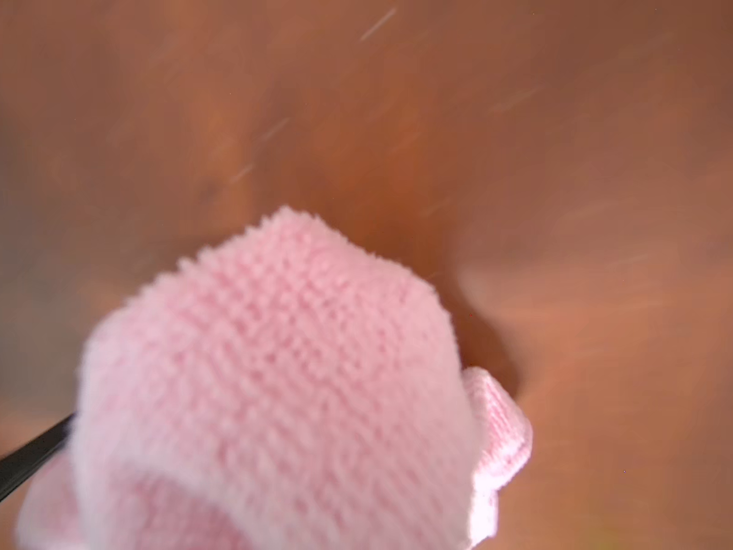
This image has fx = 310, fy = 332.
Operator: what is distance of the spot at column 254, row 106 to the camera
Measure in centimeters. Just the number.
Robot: 9
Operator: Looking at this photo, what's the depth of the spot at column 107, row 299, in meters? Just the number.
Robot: 0.13
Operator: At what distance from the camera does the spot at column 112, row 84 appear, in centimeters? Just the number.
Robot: 9
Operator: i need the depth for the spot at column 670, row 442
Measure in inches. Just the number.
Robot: 5
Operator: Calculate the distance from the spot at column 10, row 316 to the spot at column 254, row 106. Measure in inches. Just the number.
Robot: 6
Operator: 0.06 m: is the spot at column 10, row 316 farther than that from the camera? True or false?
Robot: True.
